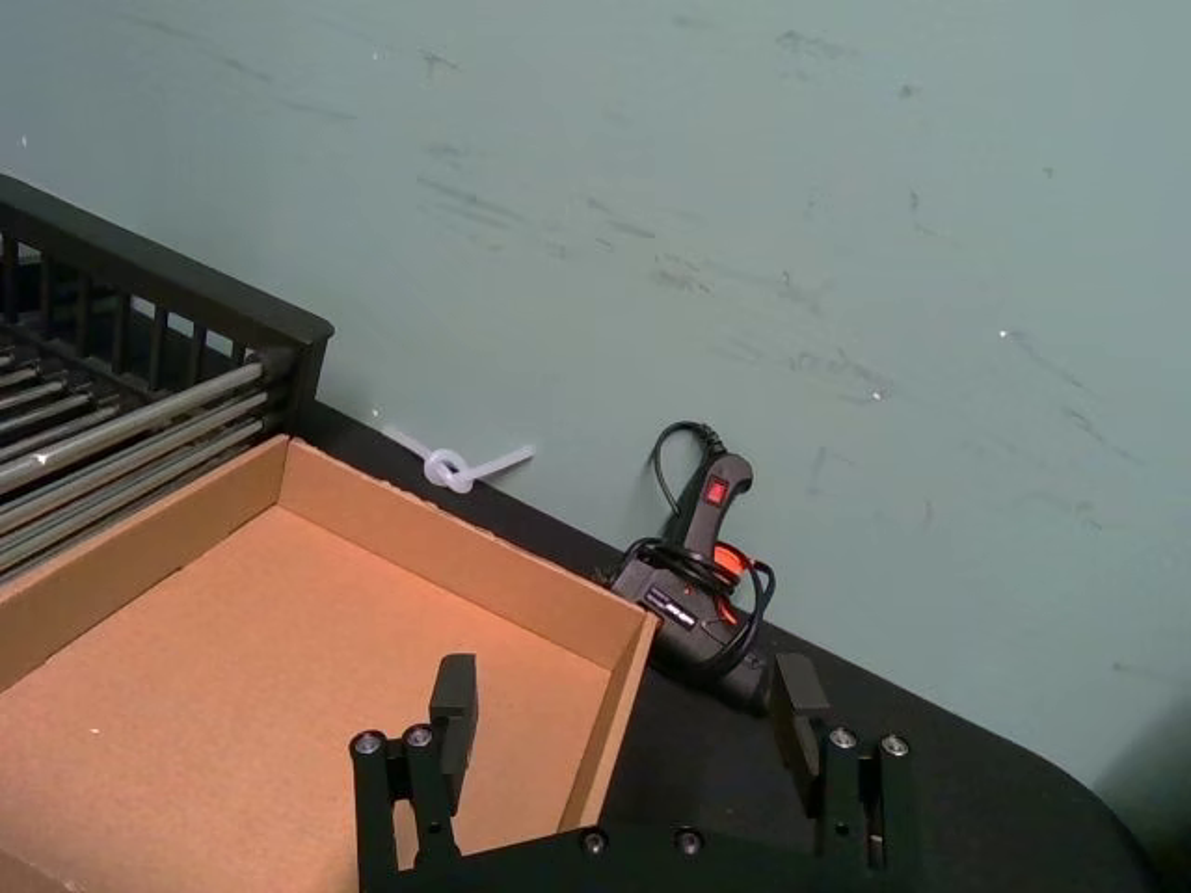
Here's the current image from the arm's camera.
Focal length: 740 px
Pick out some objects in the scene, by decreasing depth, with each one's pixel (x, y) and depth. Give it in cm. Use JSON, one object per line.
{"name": "white plastic strap", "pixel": [445, 467], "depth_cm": 43.6}
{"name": "black dish rack", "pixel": [133, 367], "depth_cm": 39.2}
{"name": "black handheld barcode scanner", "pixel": [685, 575], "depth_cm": 35.8}
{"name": "cardboard box", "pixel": [185, 689], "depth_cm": 26.5}

